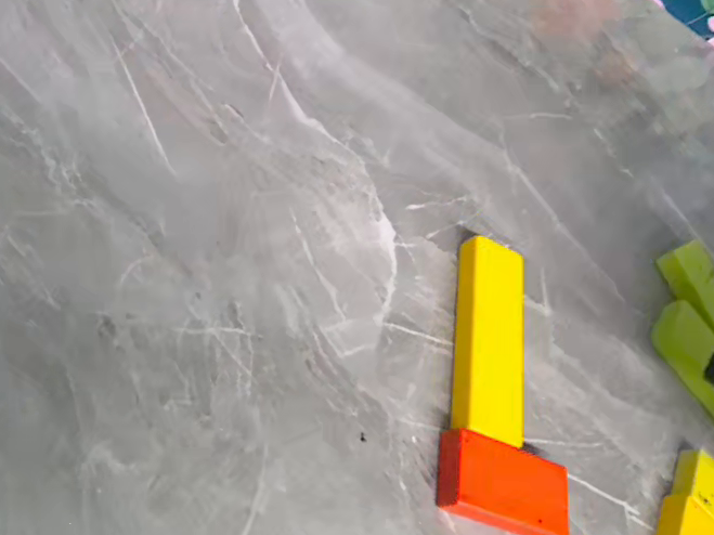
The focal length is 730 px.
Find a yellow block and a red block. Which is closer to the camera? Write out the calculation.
Yellow block: pixel (489, 264), depth ≈ 34.9 cm
Red block: pixel (503, 485), depth ≈ 30.1 cm
Depths: 30.1 < 34.9
Answer: red block
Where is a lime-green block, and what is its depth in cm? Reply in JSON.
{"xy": [684, 337], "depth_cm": 39.7}
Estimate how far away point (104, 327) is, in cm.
26.5
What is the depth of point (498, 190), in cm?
39.5
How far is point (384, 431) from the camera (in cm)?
30.1
